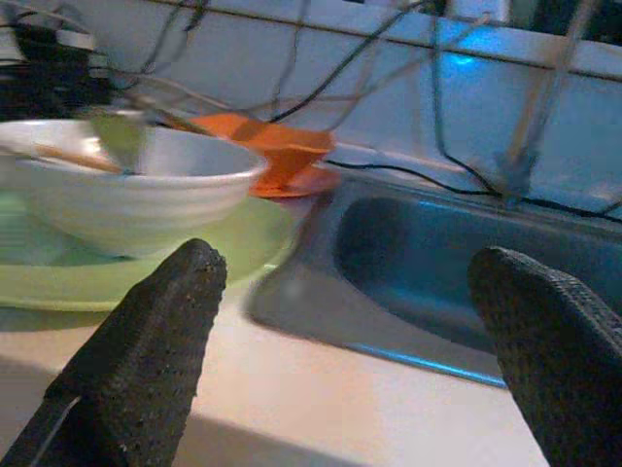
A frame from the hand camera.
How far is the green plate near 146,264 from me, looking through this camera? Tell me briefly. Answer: Maybe 23.4 centimetres.
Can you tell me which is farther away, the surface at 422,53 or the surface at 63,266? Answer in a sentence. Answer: The surface at 422,53 is further away.
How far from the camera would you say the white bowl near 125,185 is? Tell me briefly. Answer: About 19.0 centimetres from the camera.
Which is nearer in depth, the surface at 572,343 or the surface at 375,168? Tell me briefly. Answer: The surface at 572,343, by the look of it.
